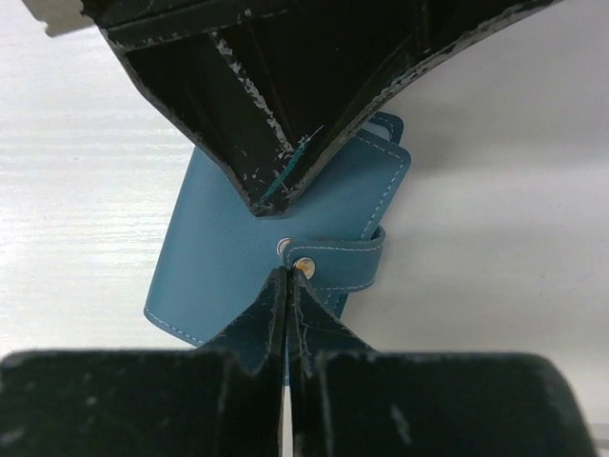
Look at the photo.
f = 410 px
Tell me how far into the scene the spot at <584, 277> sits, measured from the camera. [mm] 178mm
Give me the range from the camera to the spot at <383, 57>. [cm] 9.2cm
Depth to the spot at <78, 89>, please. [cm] 16.4cm
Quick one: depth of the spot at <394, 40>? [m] 0.089m
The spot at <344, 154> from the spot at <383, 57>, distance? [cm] 5.7cm
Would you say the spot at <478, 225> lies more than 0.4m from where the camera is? No
